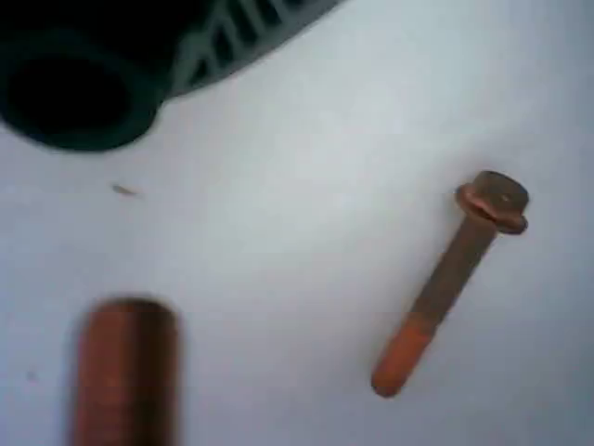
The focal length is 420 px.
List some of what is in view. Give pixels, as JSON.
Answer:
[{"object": "blurred threaded shank", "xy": [125, 373]}]

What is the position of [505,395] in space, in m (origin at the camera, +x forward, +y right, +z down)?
(0.210, 0.106, 0.089)

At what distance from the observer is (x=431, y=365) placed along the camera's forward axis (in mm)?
215

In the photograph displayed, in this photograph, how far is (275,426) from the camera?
0.202 metres

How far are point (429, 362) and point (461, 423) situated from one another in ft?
0.098

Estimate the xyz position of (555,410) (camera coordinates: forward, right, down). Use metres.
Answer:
(0.207, 0.130, 0.095)

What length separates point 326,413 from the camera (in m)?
0.205

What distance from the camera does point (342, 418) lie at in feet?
0.671

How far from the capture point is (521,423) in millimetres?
204

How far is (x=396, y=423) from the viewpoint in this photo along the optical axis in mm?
204

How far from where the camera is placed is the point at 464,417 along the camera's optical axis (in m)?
0.205

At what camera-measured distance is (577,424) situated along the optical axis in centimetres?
20.4
